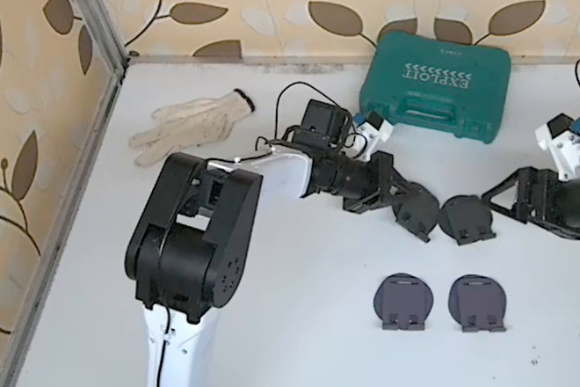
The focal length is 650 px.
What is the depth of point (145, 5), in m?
1.173
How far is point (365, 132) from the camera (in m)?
0.972
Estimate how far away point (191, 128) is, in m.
1.118
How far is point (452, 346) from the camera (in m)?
0.903
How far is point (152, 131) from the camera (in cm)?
112.0
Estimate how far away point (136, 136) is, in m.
1.116
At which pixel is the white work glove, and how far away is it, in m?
(191, 122), 1.129 m
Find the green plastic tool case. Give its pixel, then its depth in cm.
(431, 83), 113.2 cm
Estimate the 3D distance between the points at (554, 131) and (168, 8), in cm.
74.1
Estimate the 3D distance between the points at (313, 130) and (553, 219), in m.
0.331
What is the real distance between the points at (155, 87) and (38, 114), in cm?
23.8
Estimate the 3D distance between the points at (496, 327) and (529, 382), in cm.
8.1
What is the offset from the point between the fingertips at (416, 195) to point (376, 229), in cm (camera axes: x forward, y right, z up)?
-1.7, -6.0, -4.8
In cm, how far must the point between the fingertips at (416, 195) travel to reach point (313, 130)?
21.4
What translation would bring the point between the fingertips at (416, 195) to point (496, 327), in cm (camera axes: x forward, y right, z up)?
-10.2, 10.7, -17.0
